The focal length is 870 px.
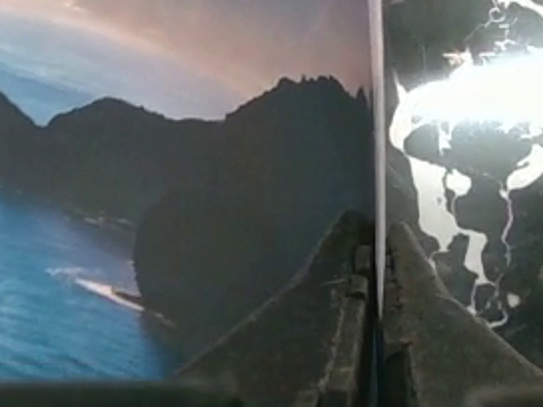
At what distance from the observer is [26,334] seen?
0.669ft

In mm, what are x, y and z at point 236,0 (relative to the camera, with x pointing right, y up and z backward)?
(-7, 45, -190)

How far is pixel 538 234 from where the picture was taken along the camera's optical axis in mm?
255

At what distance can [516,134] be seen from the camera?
0.243 m

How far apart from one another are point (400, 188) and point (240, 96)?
8.0 centimetres

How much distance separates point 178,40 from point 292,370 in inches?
4.68

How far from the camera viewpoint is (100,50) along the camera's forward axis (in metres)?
0.189

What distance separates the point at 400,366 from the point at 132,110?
0.394ft

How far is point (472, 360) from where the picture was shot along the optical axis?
8.5cm

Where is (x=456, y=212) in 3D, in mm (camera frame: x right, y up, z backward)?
(56, -3, -256)

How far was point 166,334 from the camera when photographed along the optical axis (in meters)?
0.202

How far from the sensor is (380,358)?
94 mm

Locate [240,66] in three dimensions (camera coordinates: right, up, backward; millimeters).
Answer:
(-6, 30, -192)

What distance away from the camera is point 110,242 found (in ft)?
0.650

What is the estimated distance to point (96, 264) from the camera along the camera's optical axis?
199 millimetres
